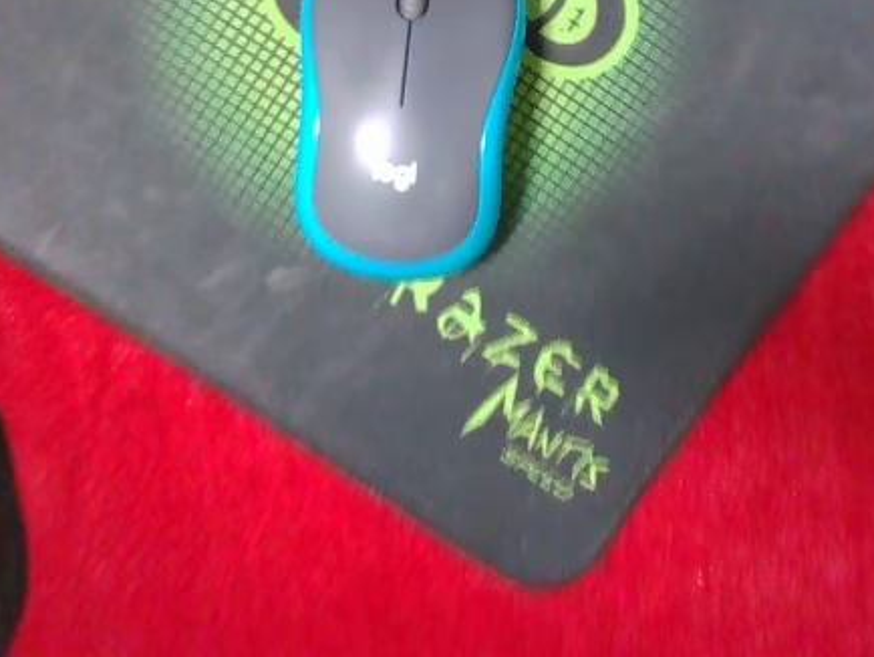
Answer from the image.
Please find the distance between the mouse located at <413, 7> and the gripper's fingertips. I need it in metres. approx. 0.197 meters
